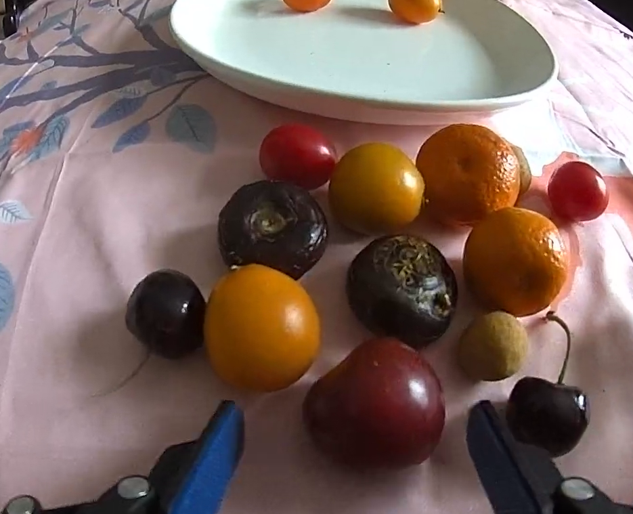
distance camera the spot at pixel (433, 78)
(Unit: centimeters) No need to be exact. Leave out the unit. 23
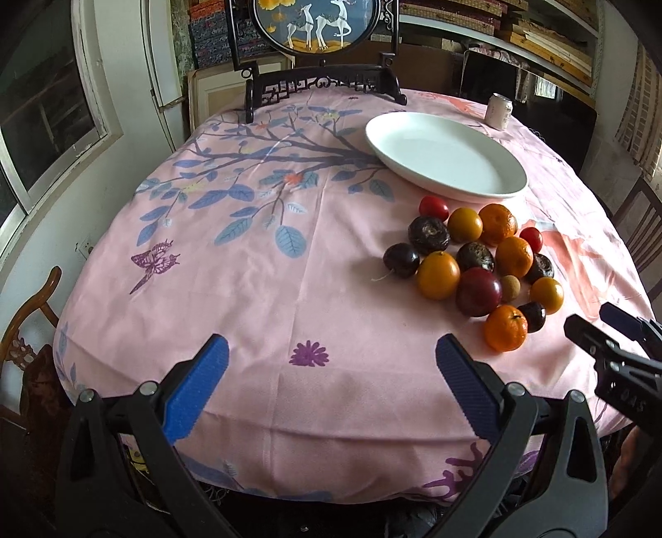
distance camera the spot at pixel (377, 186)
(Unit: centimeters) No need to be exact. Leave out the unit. 30
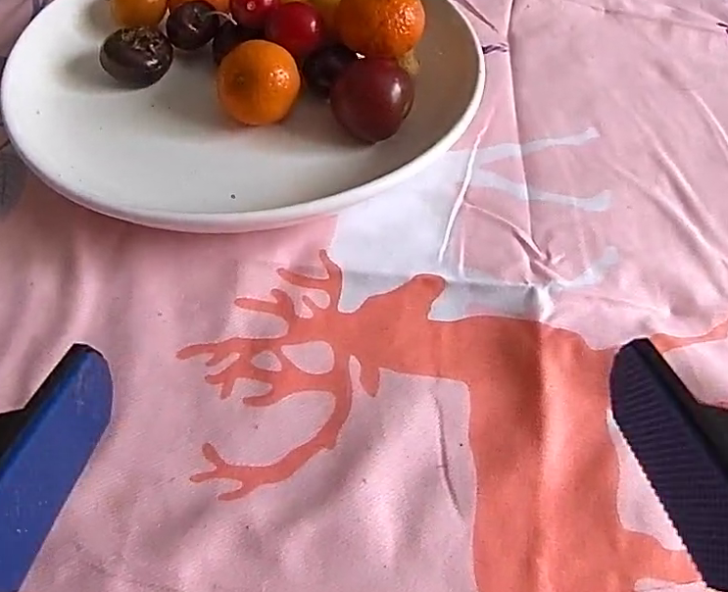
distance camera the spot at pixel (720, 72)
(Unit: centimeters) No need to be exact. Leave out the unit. 35
